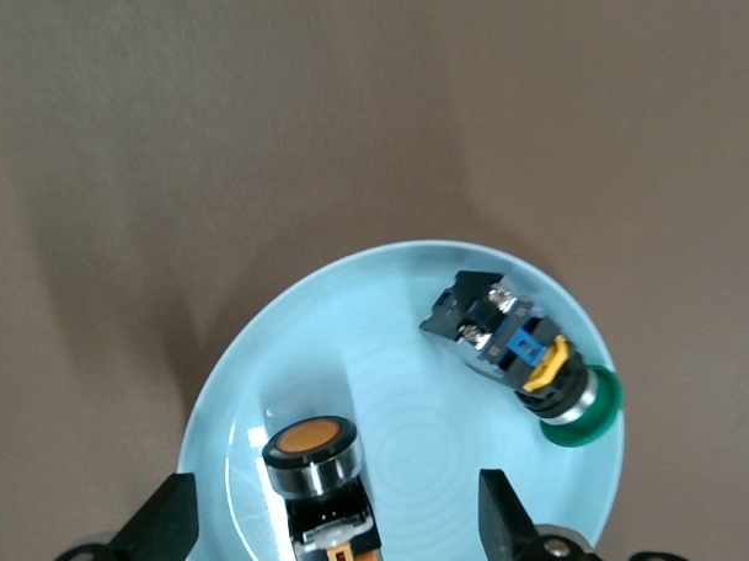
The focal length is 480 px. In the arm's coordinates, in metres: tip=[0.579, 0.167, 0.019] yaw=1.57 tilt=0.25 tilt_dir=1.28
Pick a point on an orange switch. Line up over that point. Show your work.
Orange switch: at (322, 481)
Spot straight below the gripper: (340, 480)
Offset right in the image ≈ -0.006 m
Offset up in the image ≈ 0.003 m
Image right, in the arm's axes = (cos(yaw), sin(yaw)) = (cos(1.57), sin(1.57)) = (0.001, 1.000)
Image up, in the arm's axes = (-sin(yaw), cos(yaw)) = (-1.000, 0.001)
Move = offset right × image right + offset up × image up = -0.006 × (0.001, 1.000) + 0.003 × (-1.000, 0.001) = (-0.003, -0.006) m
New position = tip + move = (0.579, 0.167) + (-0.003, -0.006) = (0.576, 0.161) m
Length of the move = √((-0.003)² + (-0.006)²) = 0.007 m
Already lined up (within 0.02 m)? 0.007 < 0.02, so yes
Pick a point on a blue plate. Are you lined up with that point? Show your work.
Blue plate: at (392, 358)
Spot straight below the gripper: (340, 480)
Offset right in the image ≈ 0.028 m
Offset up in the image ≈ 0.033 m
Image right, in the arm's axes = (cos(yaw), sin(yaw)) = (cos(1.57), sin(1.57)) = (0.001, 1.000)
Image up, in the arm's axes = (-sin(yaw), cos(yaw)) = (-1.000, 0.001)
Move = offset right × image right + offset up × image up = 0.028 × (0.001, 1.000) + 0.033 × (-1.000, 0.001) = (-0.033, 0.028) m
New position = tip + move = (0.579, 0.167) + (-0.033, 0.028) = (0.546, 0.195) m
Length of the move = √((-0.033)² + 0.028²) = 0.043 m
Lined up (within 0.02 m)? 0.043 ≥ 0.02, so no
